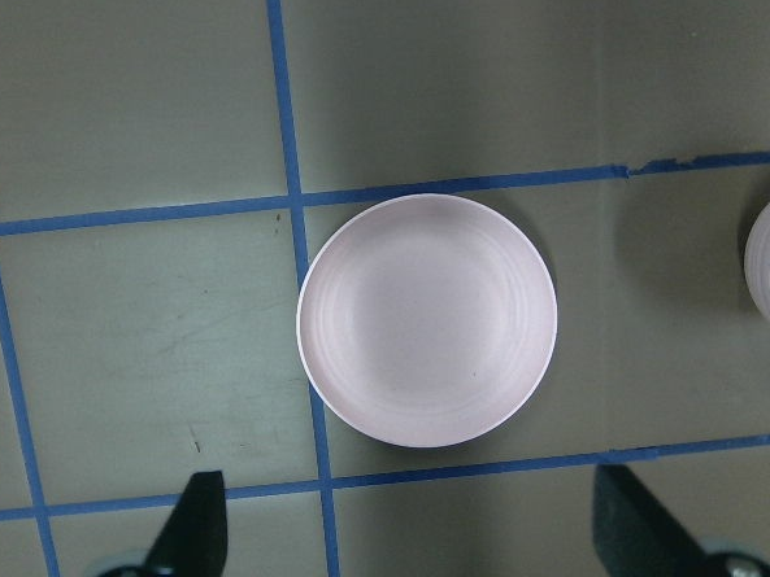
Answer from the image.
Fingertips to the plate located at <427, 305>: how far, in cm? Format: JSON
Answer: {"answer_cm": 32.5}
